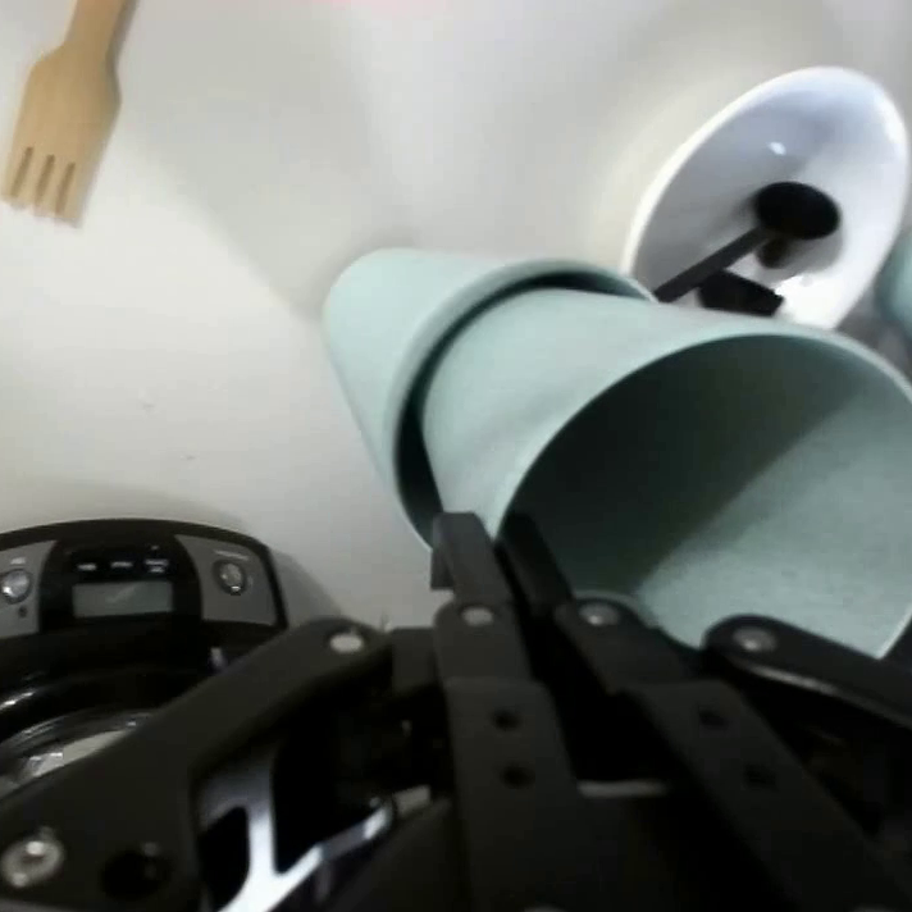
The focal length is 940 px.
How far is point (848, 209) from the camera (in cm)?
38.8
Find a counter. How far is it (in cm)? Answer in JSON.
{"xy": [1, 410], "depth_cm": 34.7}
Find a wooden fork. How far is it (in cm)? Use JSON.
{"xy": [67, 115], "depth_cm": 30.1}
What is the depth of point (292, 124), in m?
0.33
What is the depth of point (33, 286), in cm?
32.7
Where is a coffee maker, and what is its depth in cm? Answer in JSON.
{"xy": [104, 564], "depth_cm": 35.1}
